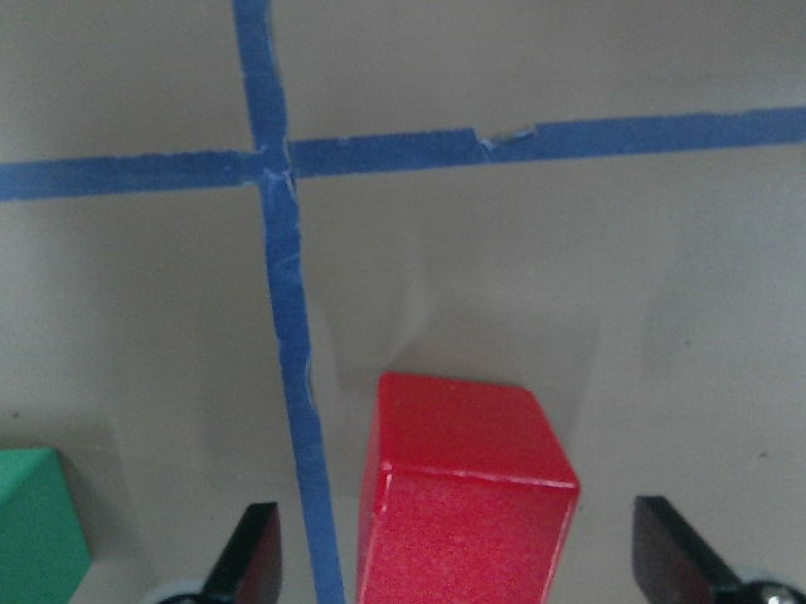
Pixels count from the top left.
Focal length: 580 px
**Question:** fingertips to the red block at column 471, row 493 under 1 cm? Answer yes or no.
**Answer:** no

